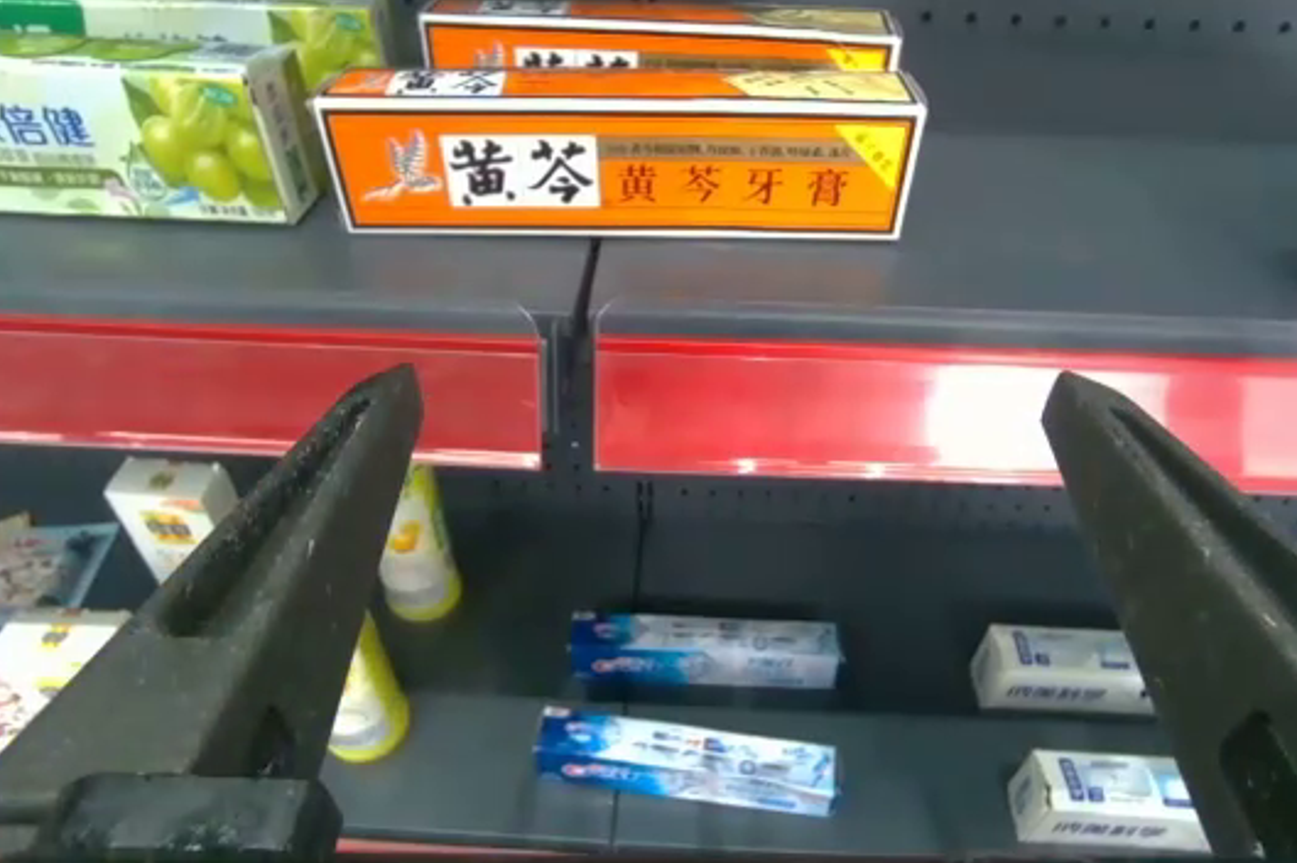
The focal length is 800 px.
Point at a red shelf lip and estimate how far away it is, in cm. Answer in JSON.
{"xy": [771, 408], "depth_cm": 24.5}
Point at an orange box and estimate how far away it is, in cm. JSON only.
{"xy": [476, 150], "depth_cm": 25.6}
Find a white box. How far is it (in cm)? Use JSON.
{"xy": [1043, 668], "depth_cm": 58.3}
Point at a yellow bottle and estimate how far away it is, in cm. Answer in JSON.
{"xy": [371, 709], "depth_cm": 54.1}
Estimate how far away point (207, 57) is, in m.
0.255
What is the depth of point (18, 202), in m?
0.273
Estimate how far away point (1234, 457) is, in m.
0.243
